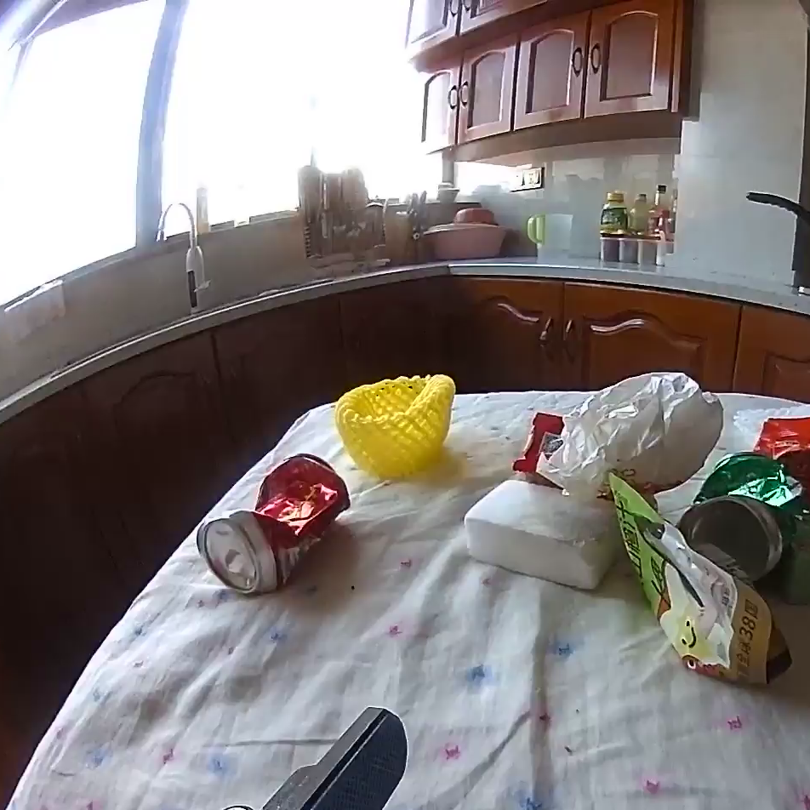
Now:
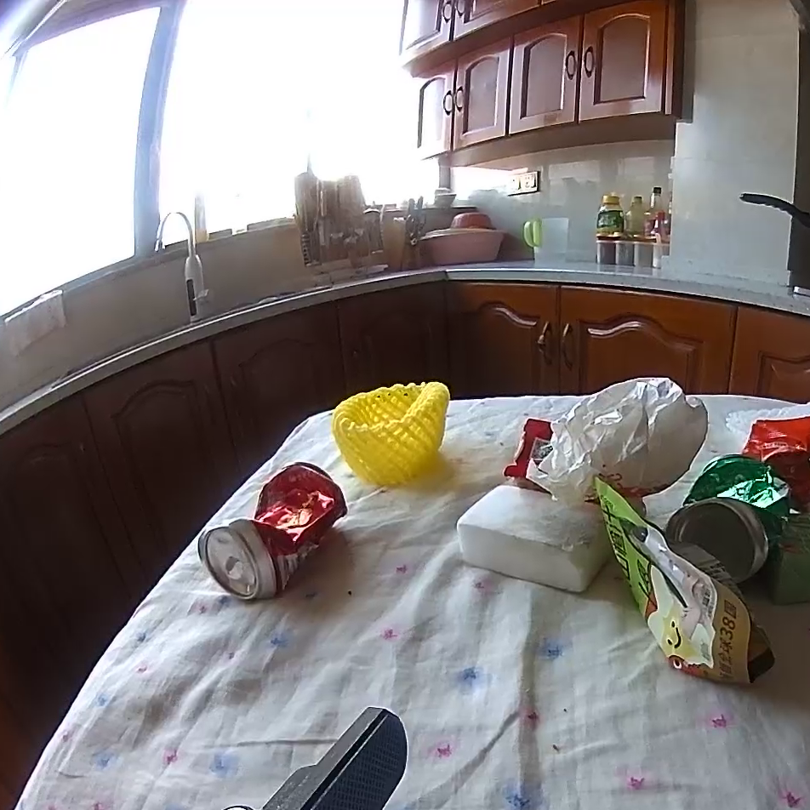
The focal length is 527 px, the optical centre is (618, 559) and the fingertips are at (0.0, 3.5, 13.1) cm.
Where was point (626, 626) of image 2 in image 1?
[638, 625]
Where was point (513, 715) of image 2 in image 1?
[524, 715]
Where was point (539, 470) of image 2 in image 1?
[550, 465]
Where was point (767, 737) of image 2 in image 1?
[783, 739]
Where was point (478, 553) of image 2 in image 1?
[486, 548]
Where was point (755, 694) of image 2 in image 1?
[771, 696]
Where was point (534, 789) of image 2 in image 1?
[547, 792]
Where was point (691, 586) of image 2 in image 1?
[709, 585]
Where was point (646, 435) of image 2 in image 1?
[661, 430]
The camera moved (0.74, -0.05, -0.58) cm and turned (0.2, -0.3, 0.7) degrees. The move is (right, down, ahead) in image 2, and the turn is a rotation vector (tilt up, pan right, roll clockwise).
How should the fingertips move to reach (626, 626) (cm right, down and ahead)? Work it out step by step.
Match in image 1: (638, 625)
Lens distortion: small
With the camera's turn undone = (638, 625) rotated by (-0.2, 0.3, -0.7) degrees = (642, 627)
Parallax in x = 642 - 626 = 16 px
Pixels from centre = 642 - 618 = 24 px
Depth = (focal length × move right - pixels from centre × move ahead) / parallax = (527 × 0.74 - 24 × (-0.58)) / 16 = (389.98 - (-13.92)) / 16 = 403.9 / 16 = 25.2 cm
Right of the camera = (x - centre x) × depth / focal length = (626 - 618) × 25.2 / 527 = 0.4 cm
Down from the camera = (y - centre y) × depth / focal length = (626 - 559) × 25.2 / 527 = 3.2 cm
From the fingertips = (right, down, depth) - fingertips = (0.4, 3.2, 25.2) - (0.0, 3.5, 13.1) = (0.4, -0.3, 12.1) cm
Between the fingers? no
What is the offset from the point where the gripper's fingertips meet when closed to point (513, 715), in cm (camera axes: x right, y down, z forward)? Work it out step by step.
Match in image 1: (524, 715)
Lens distortion: small
With the camera's turn undone = (524, 715) rotated by (-0.2, 0.3, -0.7) degrees = (529, 718)
Parallax in x = 529 - 513 = 16 px
Pixels from centre = 529 - 618 = -89 px
Depth = (focal length × move right - pixels from centre × move ahead) / parallax = (527 × 0.74 - (-89) × (-0.58)) / 16 = (389.98 - 51.62) / 16 = 338.36 / 16 = 21.1 cm
Right of the camera ≈ -4.4 cm
Down from the camera ≈ 6.5 cm
From the fingertips = (right, down, depth) - fingertips = (-4.4, 6.5, 21.1) - (0.0, 3.5, 13.1) = (-4.4, 3.0, 8.0) cm
Between the fingers? no
